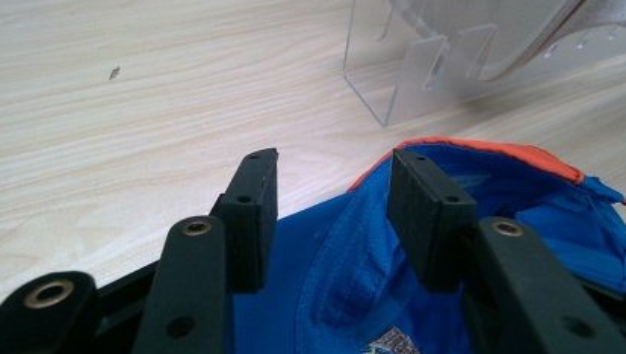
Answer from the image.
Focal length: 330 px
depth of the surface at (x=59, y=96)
24.1 centimeters
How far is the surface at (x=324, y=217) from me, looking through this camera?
14.3 centimeters
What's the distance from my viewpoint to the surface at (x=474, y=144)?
15.2 centimeters
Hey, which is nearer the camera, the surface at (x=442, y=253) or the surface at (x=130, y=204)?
the surface at (x=442, y=253)
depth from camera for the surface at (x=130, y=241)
17.9 centimeters
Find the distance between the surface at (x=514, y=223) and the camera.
7.5 centimeters
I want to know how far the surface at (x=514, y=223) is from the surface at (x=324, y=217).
8.0 centimeters
